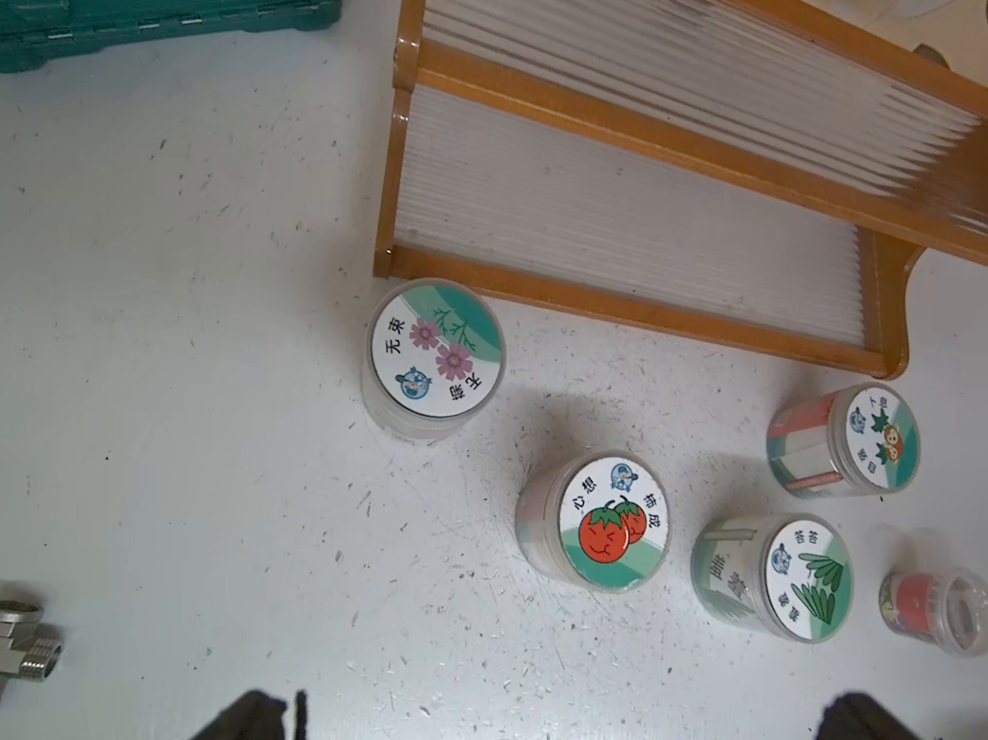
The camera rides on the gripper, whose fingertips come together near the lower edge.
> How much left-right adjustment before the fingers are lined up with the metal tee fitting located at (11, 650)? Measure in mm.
left: 282 mm
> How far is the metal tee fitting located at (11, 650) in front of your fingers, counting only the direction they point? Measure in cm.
14.2 cm
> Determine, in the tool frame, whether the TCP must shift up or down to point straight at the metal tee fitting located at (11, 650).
down
